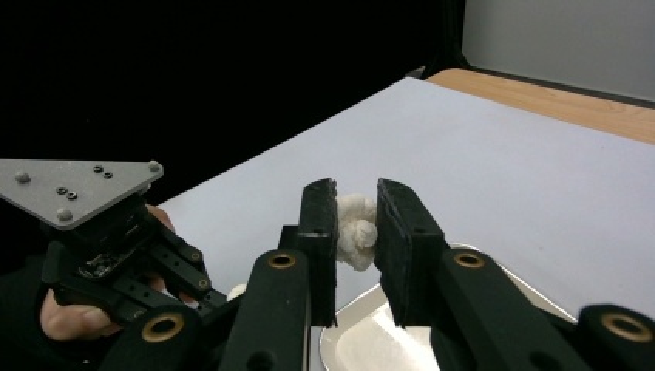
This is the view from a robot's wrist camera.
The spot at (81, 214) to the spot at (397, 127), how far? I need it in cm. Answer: 40.0 cm
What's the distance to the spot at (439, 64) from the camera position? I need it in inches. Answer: 57.2 in
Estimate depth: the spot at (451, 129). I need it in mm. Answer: 443 mm
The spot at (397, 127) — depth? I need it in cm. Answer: 48.5 cm
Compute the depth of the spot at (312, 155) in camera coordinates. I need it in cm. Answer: 49.3 cm
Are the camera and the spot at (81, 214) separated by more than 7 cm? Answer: Yes
